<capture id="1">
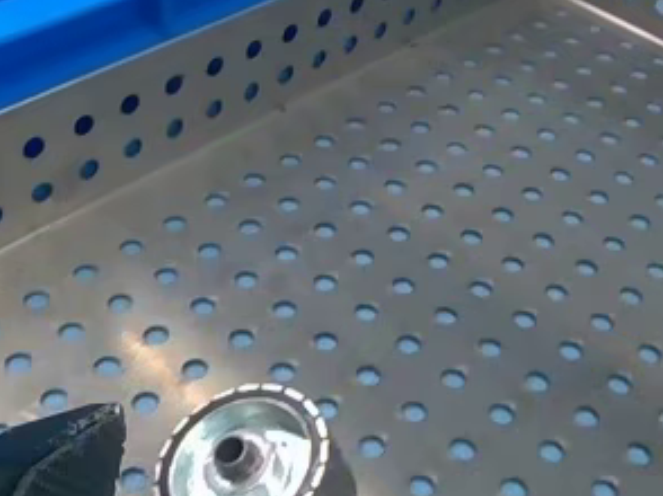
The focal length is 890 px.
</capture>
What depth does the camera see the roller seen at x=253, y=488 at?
Approx. 181mm.
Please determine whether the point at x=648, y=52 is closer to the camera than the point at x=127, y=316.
No.
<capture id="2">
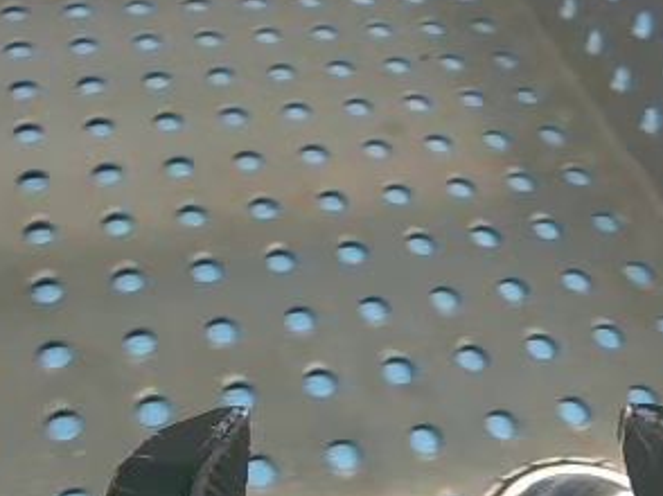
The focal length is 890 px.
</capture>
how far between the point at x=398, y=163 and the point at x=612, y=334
Approx. 66mm.
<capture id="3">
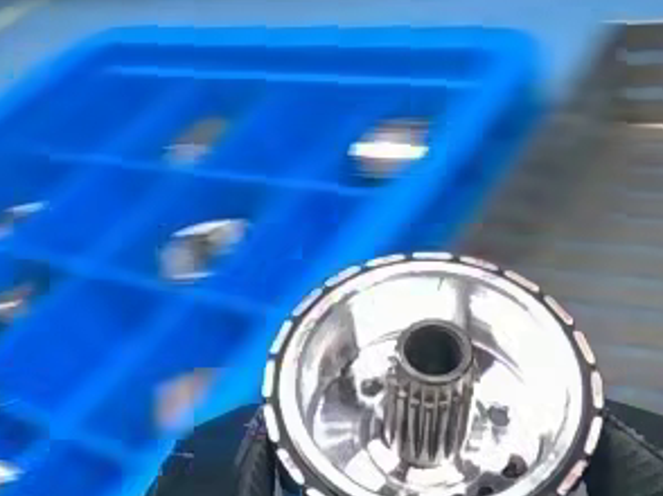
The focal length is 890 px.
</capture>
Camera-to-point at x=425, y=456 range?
Approx. 95mm.
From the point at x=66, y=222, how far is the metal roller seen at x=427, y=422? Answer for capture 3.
Approx. 306mm.
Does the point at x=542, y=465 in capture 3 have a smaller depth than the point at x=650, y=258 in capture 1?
Yes.
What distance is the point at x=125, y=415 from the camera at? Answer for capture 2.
Approx. 165mm.
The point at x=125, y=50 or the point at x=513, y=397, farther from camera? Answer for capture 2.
The point at x=125, y=50.
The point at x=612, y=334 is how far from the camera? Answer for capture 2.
Approx. 194mm.
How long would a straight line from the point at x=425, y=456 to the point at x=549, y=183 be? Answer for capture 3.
Approx. 258mm.
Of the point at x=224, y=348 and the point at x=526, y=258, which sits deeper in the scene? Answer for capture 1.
The point at x=526, y=258.
